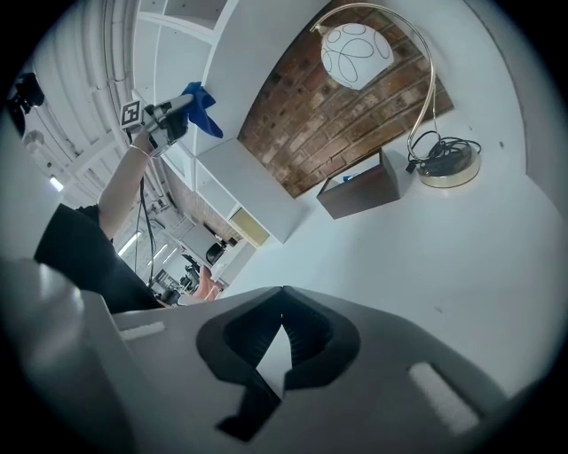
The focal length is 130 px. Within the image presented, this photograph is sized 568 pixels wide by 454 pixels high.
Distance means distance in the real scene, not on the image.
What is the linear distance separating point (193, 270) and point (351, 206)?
14.846 feet

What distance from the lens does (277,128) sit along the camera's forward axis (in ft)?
1.687

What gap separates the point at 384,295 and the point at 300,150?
1.930ft

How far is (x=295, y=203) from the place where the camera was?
2.189 ft

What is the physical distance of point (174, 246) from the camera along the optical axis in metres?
4.209

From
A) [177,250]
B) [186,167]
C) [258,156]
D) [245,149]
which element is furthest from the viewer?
[177,250]

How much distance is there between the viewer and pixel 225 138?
0.508 metres

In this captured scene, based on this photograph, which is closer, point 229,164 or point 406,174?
point 406,174

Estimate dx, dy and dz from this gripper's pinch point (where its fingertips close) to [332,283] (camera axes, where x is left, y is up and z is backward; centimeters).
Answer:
(-10.5, -6.6, -14.5)

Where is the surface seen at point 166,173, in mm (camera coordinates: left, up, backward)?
(2077, 913, -1828)

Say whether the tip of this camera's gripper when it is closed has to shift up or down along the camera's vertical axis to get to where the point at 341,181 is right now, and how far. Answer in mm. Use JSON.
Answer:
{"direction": "up", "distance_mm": 200}

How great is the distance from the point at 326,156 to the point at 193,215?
3028 millimetres

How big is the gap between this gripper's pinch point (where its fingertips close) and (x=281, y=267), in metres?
0.352

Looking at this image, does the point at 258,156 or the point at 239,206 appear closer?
the point at 239,206

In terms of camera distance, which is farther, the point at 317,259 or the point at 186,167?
the point at 186,167

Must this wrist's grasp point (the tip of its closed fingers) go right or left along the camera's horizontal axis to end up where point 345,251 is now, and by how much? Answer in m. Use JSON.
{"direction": "right", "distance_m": 0.147}

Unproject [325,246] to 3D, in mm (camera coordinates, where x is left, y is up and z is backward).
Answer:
(-112, -60, -356)

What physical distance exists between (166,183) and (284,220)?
3.184 metres

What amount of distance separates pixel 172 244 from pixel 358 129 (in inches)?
233.33

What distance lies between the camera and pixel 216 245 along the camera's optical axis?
8.177ft

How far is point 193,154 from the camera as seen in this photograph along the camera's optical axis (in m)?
0.432

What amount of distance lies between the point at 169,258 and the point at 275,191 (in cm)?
565.0

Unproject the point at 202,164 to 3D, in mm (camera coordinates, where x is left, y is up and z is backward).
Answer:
(320, 238, -453)

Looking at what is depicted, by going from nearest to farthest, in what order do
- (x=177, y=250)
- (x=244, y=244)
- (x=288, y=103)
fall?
(x=288, y=103)
(x=244, y=244)
(x=177, y=250)

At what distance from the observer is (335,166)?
20.42 inches

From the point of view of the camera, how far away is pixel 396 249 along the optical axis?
19.3 centimetres

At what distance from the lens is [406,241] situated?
18.6cm
